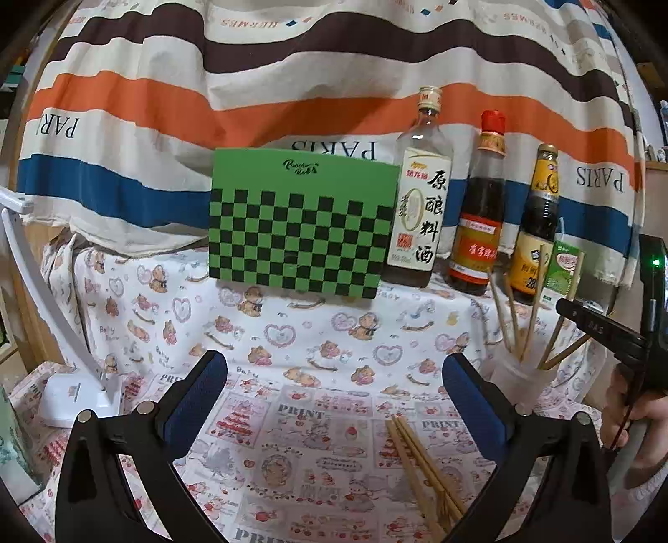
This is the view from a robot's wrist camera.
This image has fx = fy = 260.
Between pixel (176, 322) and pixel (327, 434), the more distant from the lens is pixel (176, 322).
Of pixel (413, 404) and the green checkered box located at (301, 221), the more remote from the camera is pixel (413, 404).
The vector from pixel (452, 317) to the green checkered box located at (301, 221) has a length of 21 cm.
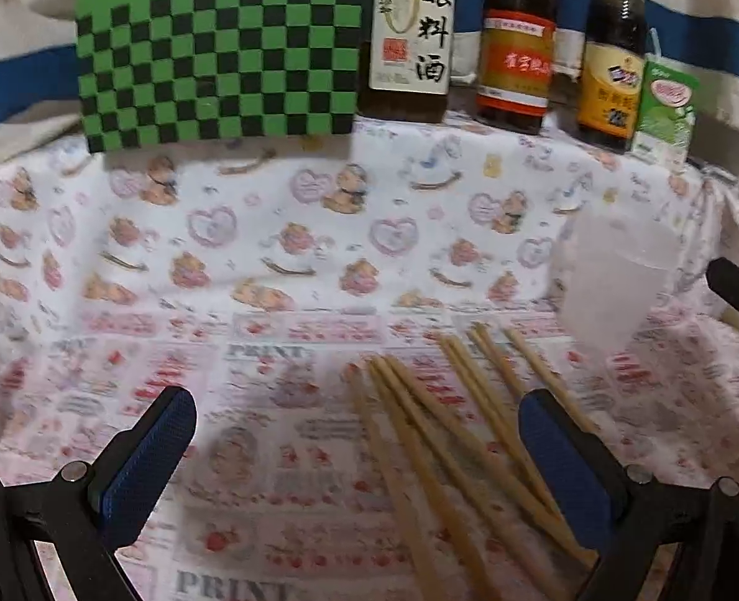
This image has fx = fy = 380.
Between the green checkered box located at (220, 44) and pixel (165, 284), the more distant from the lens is pixel (165, 284).
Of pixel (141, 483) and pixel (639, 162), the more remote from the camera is pixel (639, 162).
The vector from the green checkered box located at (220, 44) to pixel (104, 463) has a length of 20 cm.
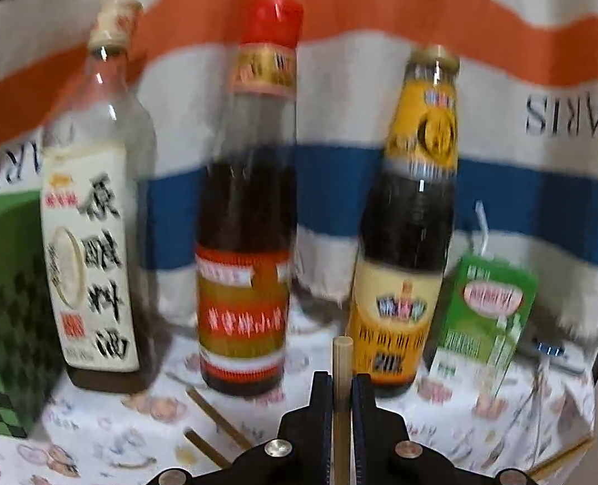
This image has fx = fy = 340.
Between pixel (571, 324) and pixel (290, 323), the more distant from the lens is pixel (290, 323).
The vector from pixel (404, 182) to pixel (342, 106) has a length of 7 cm.
